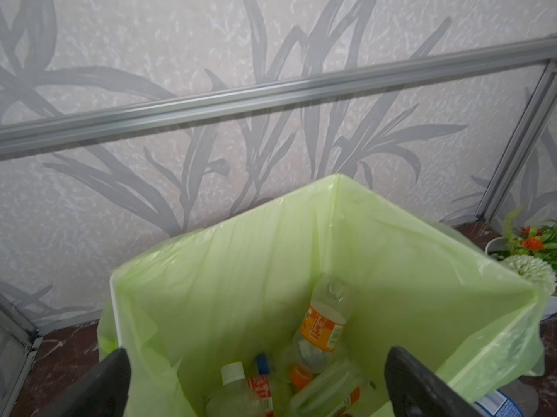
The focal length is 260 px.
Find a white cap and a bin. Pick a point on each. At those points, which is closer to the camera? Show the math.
White cap: at (233, 372), depth ≈ 35.4 cm
Bin: at (210, 299), depth ≈ 30.6 cm
Comparison: 30.6 < 35.4
Answer: bin
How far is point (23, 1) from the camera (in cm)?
31.7
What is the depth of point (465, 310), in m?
0.240
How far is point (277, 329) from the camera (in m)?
0.416
